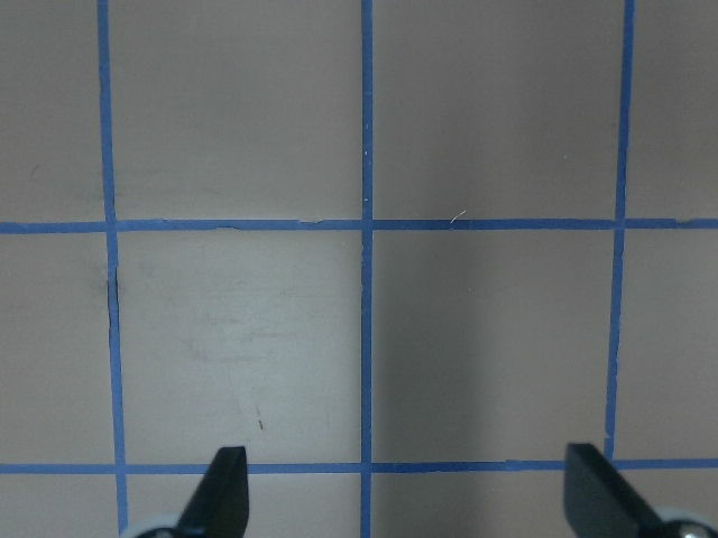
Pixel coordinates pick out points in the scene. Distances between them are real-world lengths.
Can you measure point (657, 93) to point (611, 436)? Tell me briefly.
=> The Euclidean distance from point (657, 93) to point (611, 436) measures 13.1 inches.
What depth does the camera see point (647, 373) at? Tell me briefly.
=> Point (647, 373) appears at a camera distance of 20.0 inches.
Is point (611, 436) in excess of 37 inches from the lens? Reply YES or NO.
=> NO
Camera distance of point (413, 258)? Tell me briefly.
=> The range from the camera to point (413, 258) is 19.5 inches.
